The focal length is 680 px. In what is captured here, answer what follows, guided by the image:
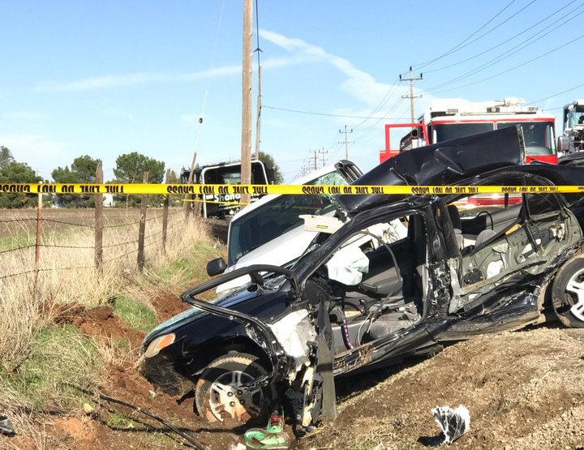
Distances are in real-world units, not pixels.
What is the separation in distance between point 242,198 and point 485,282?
1010 cm

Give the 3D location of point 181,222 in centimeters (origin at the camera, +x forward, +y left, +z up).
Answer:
(1766, 289, 6)

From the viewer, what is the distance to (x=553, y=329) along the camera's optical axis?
239 inches

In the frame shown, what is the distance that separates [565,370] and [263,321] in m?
2.19

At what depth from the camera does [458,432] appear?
4.36m

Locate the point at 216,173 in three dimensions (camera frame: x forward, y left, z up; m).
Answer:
(21.25, 2.36, 1.61)

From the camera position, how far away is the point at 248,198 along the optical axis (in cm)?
1551

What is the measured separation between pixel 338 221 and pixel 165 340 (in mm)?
1767

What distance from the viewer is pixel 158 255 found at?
1252cm

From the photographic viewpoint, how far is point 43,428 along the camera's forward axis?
4656 mm

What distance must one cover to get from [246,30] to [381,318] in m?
11.6

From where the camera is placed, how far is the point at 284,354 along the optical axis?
16.2 feet

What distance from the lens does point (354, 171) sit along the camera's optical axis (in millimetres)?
9578

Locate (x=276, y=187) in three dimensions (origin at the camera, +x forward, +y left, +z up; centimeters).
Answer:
(652, 14, 36)

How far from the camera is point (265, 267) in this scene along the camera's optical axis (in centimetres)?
507

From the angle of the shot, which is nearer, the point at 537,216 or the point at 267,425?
the point at 267,425

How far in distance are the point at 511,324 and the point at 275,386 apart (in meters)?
2.12

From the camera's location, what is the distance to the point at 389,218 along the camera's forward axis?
557cm

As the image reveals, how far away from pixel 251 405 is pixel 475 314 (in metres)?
2.06

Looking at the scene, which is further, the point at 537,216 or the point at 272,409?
the point at 537,216
